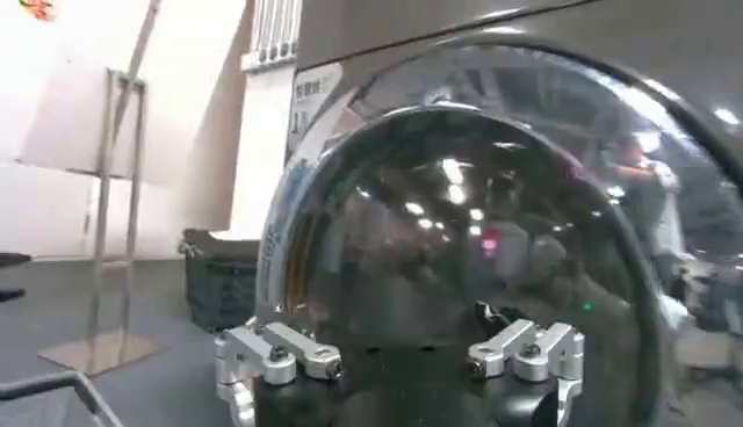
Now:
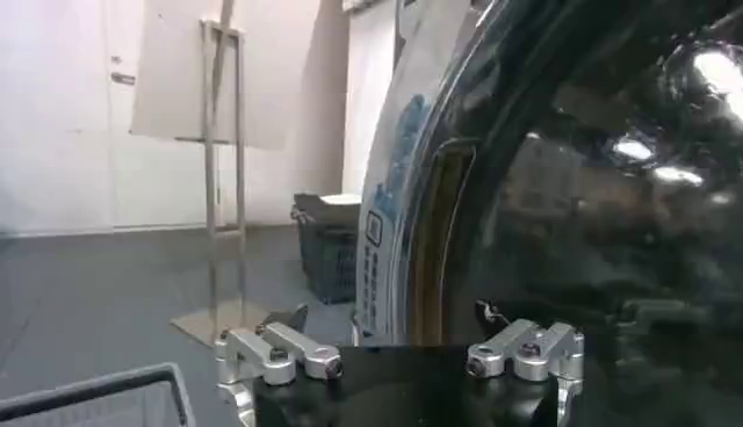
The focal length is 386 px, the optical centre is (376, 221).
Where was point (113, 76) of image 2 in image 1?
out of view
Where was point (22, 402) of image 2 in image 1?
out of view
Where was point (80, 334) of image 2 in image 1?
out of view
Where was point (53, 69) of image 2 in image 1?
out of view
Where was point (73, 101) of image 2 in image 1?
out of view
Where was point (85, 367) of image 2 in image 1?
out of view
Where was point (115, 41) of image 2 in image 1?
out of view
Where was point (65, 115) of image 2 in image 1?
out of view
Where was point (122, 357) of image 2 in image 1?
out of view
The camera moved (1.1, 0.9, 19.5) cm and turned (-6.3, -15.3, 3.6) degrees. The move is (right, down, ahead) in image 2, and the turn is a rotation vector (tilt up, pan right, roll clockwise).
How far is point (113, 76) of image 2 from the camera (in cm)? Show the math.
Same point in image 1: out of view, so can't triangulate
Estimated depth ≈ 248.2 cm
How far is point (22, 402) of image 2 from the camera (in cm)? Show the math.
Same point in image 1: out of view, so can't triangulate
Estimated depth ≈ 60.1 cm
